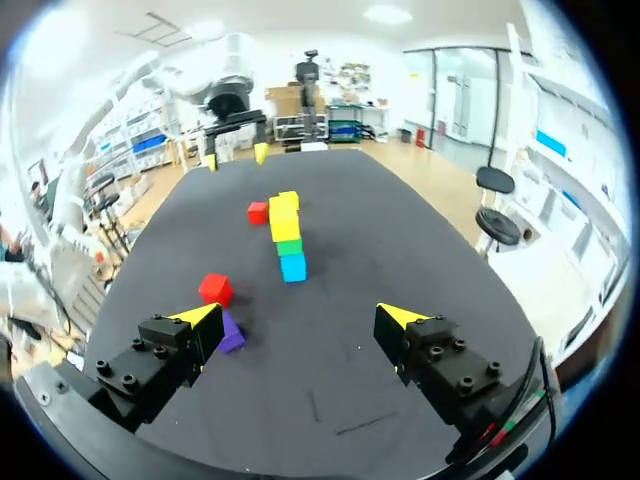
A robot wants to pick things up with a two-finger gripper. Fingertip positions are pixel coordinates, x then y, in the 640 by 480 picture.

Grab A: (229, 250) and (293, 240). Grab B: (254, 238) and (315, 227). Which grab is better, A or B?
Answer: B

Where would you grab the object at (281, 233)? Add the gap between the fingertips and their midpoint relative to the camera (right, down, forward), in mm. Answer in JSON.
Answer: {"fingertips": [[264, 231], [305, 224]], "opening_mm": 55, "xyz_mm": [-28, -6, 273]}

